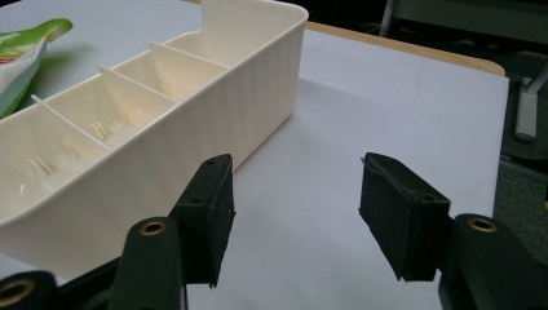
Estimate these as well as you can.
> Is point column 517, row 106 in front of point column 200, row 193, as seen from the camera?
no
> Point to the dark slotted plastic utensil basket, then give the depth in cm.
not in frame
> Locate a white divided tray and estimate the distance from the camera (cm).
column 162, row 116, 13 cm
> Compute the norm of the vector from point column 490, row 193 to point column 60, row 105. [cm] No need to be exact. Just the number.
33
